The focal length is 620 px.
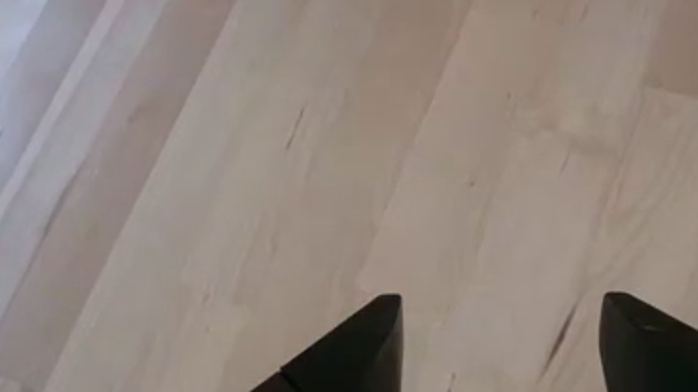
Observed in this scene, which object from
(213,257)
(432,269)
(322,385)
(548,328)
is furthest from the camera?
(213,257)

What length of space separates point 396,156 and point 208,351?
13.3 centimetres

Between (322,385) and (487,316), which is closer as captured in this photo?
(322,385)

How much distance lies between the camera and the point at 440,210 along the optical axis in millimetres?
289

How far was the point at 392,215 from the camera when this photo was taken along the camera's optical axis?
29.7 cm

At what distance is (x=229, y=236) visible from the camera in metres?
0.328

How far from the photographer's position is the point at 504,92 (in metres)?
0.296

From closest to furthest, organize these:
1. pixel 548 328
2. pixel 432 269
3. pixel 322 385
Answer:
pixel 322 385 → pixel 548 328 → pixel 432 269

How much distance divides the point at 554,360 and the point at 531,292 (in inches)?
1.21

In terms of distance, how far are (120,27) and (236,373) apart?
0.765ft

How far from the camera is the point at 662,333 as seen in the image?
80 mm

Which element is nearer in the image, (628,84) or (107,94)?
(628,84)

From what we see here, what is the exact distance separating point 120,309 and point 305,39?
0.175 meters

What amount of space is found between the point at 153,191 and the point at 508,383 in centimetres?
21.8

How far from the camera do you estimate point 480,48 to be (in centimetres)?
30.8

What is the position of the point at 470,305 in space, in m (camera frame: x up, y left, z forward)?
(-0.049, -0.055, 0.269)

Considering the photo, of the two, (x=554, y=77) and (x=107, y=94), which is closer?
(x=554, y=77)

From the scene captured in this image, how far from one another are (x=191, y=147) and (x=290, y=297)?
109mm

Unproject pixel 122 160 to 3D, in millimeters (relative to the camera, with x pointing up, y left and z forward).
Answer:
(19, 126, 372)

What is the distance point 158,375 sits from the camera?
0.318 metres

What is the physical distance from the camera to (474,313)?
267mm

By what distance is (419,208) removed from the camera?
11.54 inches

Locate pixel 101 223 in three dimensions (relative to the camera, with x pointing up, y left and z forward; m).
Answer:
(-0.016, 0.134, 0.363)
